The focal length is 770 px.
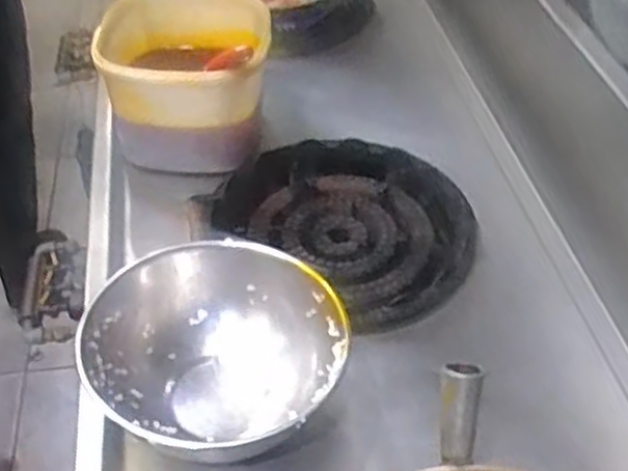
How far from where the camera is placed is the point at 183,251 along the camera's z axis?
2.675 ft

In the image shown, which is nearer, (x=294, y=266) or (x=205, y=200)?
(x=294, y=266)

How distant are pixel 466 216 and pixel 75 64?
2.650 feet

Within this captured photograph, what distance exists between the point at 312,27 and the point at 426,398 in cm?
77.7

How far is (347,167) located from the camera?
1085 mm

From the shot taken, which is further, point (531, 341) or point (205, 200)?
point (205, 200)

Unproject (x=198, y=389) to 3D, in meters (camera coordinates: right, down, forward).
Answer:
(-0.126, 0.166, 0.820)

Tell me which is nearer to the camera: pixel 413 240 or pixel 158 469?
pixel 158 469

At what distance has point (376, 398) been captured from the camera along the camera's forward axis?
32.38 inches

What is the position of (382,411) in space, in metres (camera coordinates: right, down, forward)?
(0.070, 0.185, 0.813)

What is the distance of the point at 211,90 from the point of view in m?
0.969

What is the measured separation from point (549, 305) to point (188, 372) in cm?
39.8

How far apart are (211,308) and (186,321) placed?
0.102 ft

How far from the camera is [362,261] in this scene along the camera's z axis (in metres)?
0.978

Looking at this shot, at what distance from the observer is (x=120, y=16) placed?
1.078 metres

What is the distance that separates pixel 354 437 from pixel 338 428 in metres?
0.025

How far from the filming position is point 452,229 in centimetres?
98.2

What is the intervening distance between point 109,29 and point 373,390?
633 mm

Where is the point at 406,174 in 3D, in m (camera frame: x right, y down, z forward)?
(0.125, -0.084, 1.072)

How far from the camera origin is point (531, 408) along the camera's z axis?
0.797 meters

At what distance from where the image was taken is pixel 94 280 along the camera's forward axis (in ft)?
3.104
